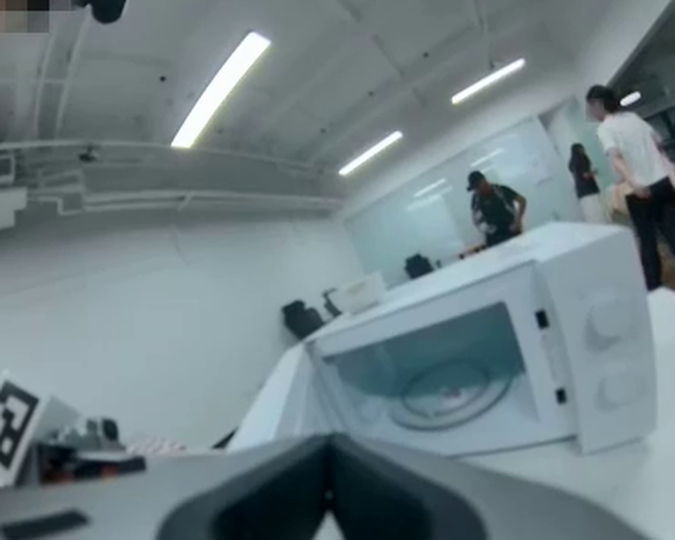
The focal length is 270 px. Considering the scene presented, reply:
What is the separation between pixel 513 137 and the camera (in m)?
4.321

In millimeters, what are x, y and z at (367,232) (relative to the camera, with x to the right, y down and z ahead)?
(671, -839, 6111)

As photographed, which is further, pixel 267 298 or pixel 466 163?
pixel 466 163

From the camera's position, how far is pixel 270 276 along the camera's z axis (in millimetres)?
4183

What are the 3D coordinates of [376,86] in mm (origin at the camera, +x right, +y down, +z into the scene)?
(688, -3186, 4354)

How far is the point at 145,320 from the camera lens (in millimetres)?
2537

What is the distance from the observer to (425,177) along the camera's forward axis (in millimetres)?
5305

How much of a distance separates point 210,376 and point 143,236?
6.148ft

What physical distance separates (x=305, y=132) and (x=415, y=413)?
5285 millimetres

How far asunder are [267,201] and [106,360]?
318.7cm

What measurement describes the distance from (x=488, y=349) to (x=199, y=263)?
352.8 cm

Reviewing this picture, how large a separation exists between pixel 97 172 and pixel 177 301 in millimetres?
1798

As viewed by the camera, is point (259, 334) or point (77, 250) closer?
point (77, 250)

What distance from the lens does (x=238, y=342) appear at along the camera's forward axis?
10.794 ft

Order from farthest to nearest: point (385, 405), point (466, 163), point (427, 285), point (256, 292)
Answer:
point (466, 163) → point (256, 292) → point (385, 405) → point (427, 285)

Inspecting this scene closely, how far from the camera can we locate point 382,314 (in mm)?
368

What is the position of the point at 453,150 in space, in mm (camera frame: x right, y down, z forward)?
(2210, -2315, 4930)

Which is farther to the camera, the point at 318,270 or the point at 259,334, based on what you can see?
the point at 318,270

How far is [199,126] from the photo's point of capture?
214.7cm

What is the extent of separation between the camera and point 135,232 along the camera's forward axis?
283.5cm

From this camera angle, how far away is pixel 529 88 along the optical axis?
3.985m

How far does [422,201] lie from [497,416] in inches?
216.64

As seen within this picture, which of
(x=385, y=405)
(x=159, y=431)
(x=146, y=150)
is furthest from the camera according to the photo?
(x=146, y=150)
